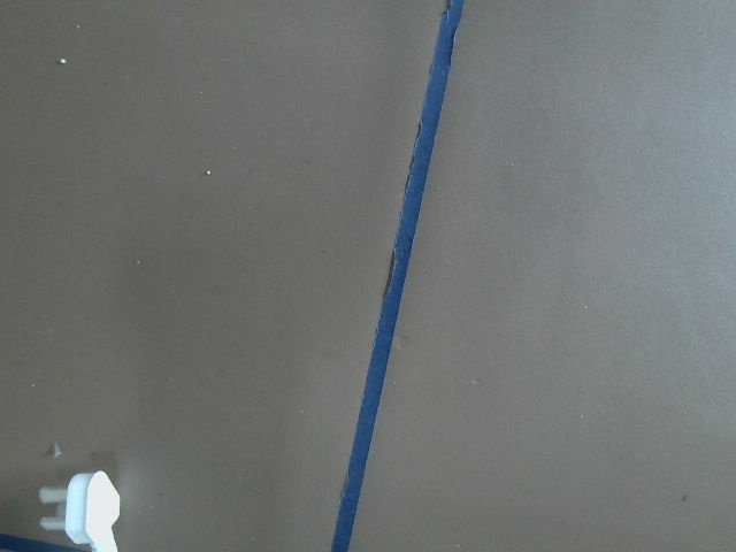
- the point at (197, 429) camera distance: 0.313 m
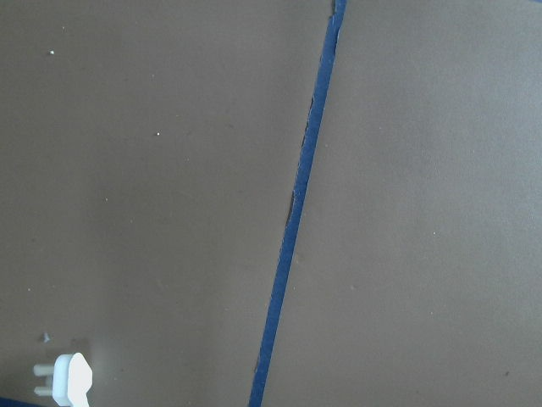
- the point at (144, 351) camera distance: 0.316 m
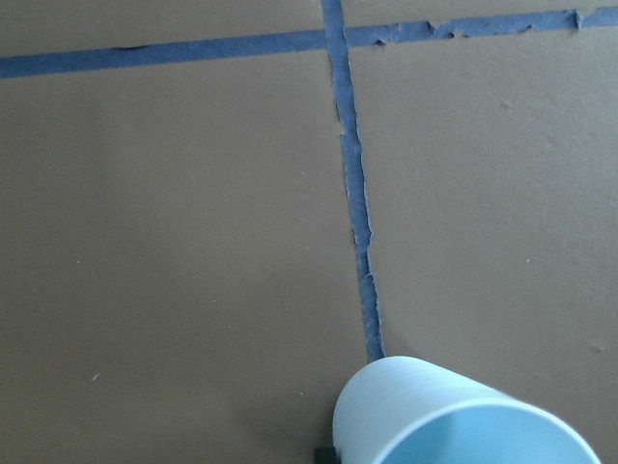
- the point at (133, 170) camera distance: 0.205 m
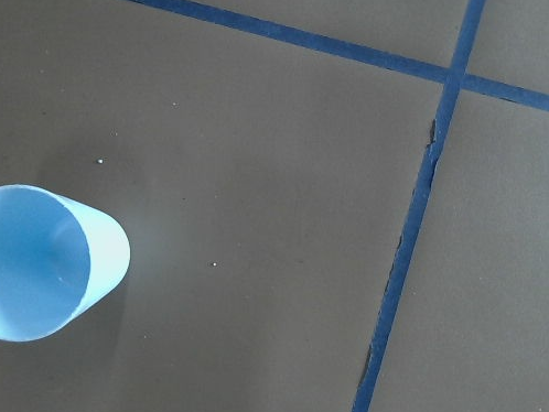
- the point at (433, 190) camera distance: 0.321 m
